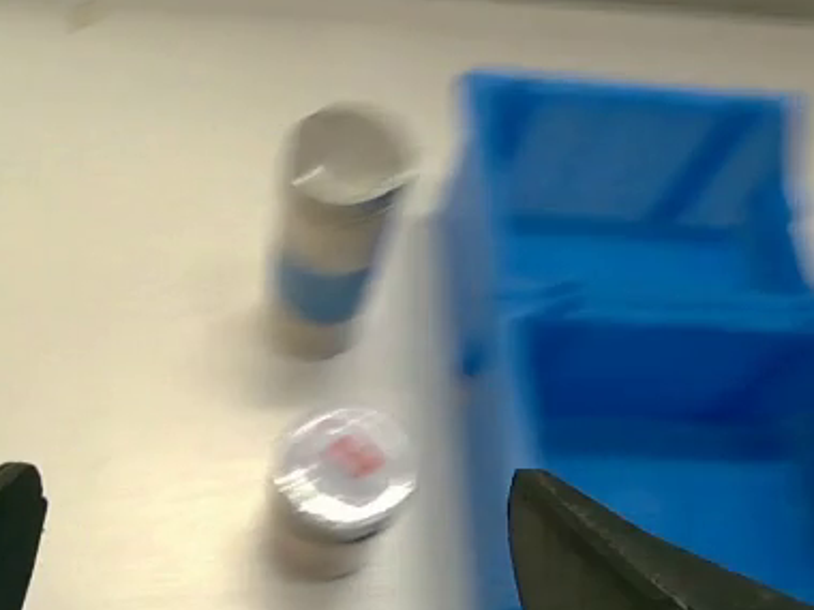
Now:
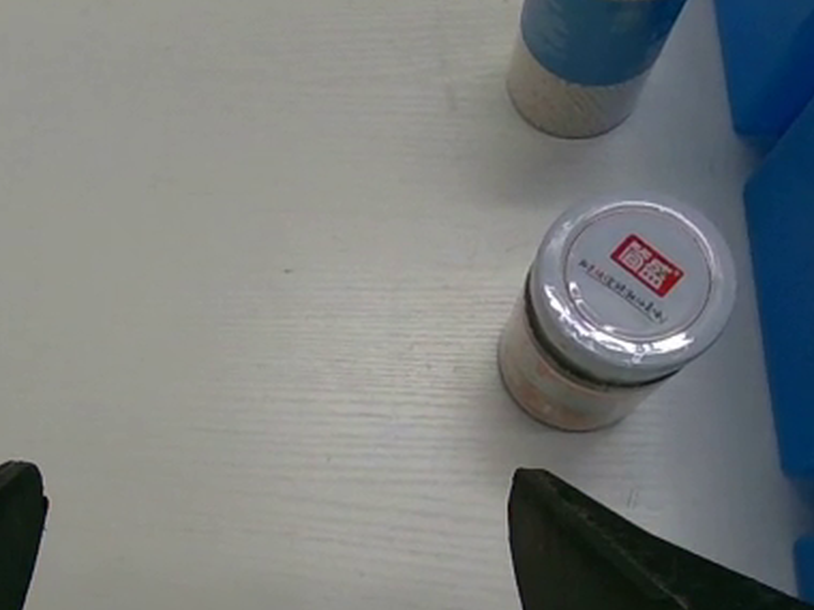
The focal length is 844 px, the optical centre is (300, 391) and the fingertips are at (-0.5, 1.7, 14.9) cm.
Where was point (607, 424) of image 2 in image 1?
[349, 571]
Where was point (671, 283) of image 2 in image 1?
[373, 467]
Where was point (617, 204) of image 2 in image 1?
[338, 410]
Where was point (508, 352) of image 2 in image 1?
[269, 521]
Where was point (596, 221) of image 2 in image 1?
[318, 427]
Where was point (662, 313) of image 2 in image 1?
[368, 489]
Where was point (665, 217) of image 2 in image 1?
[370, 419]
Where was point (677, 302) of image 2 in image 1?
[378, 481]
